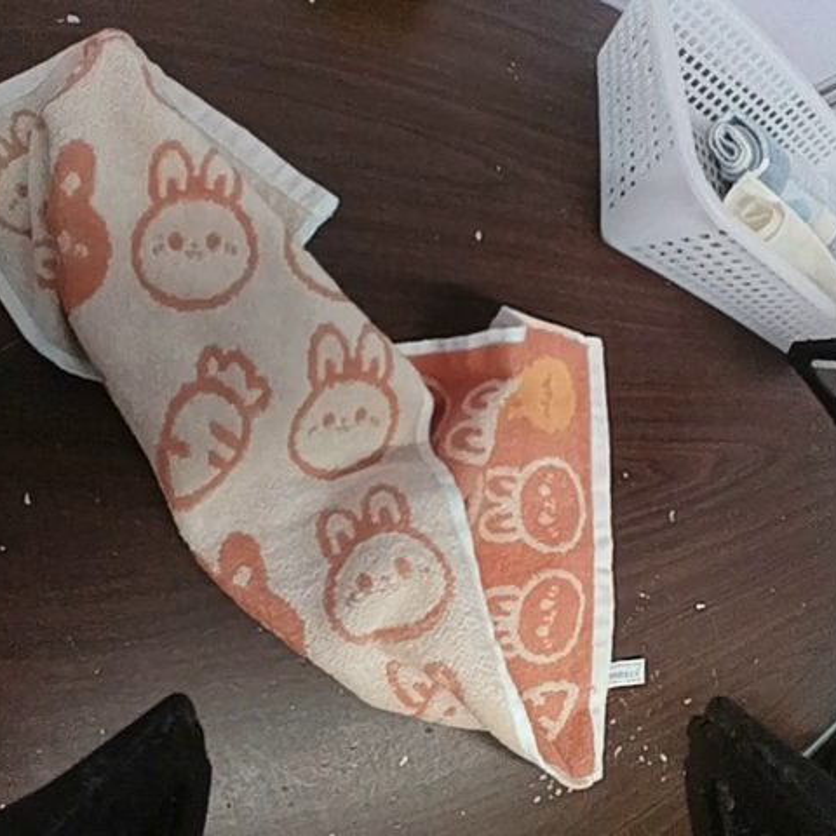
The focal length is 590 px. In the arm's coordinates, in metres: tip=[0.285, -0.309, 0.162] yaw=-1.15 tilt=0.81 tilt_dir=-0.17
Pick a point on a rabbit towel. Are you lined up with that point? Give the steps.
Rabbit towel: at (134, 227)
Where the gripper would land if lowered straight down: (260, 635)
Offset right in the image ≈ -0.068 m
Offset up in the image ≈ 0.146 m
Image right, in the arm's axes = (cos(yaw), sin(yaw)) = (cos(-1.15), sin(-1.15)) = (0.408, -0.913)
Image up, in the arm's axes = (-sin(yaw), cos(yaw)) = (0.913, 0.408)
Move = offset right * image right + offset up * image up = -0.068 * (0.408, -0.913) + 0.146 * (0.913, 0.408) = (0.106, 0.122) m
Target = tip + move = (0.285, -0.309) + (0.106, 0.122) = (0.391, -0.187) m
Distance to move = sqrt(0.106^2 + 0.122^2) = 0.162 m
Lined up (within 0.02 m)? 0.162 >= 0.02, so no
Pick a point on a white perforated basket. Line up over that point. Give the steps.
White perforated basket: at (664, 190)
Where the gripper would land if lowered straight down: (260, 635)
Offset right in the image ≈ 0.190 m
Offset up in the image ≈ 0.237 m
Image right, in the arm's axes = (cos(yaw), sin(yaw)) = (cos(-1.15), sin(-1.15)) = (0.408, -0.913)
Image up, in the arm's axes = (-sin(yaw), cos(yaw)) = (0.913, 0.408)
Move = offset right * image right + offset up * image up = 0.190 * (0.408, -0.913) + 0.237 * (0.913, 0.408) = (0.294, -0.077) m
Target = tip + move = (0.285, -0.309) + (0.294, -0.077) = (0.579, -0.386) m
Distance to move = sqrt(0.294^2 + (-0.077)^2) = 0.304 m
Lined up to begin with (within 0.02 m)? 0.304 >= 0.02, so no
